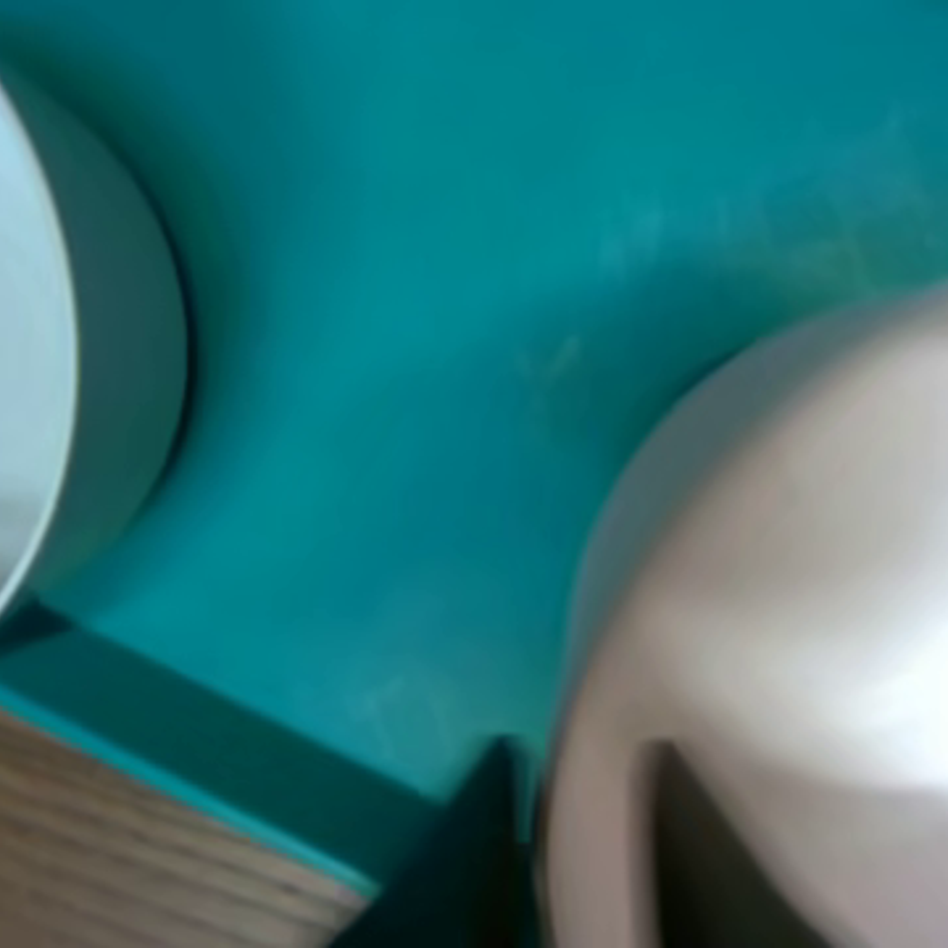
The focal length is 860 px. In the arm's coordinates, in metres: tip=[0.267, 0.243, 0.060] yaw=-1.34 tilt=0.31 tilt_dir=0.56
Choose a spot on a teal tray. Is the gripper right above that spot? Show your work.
Teal tray: pixel (509, 198)
Where the gripper would land: (618, 612)
Error right in the image: about -0.019 m
Error up in the image: about 0.074 m
Image right, in the arm's axes = (cos(yaw), sin(yaw)) = (cos(-1.34), sin(-1.34)) = (0.229, -0.973)
Image up, in the arm's axes = (-sin(yaw), cos(yaw)) = (0.973, 0.229)
Move = error right * image right + error up * image up = -0.019 * (0.229, -0.973) + 0.074 * (0.973, 0.229) = (0.068, 0.035) m
Target = tip + move = (0.267, 0.243) + (0.068, 0.035) = (0.335, 0.278) m
Length of the move = sqrt(0.068^2 + 0.035^2) = 0.076 m
Lined up (within 0.02 m)? 0.076 >= 0.02, so no
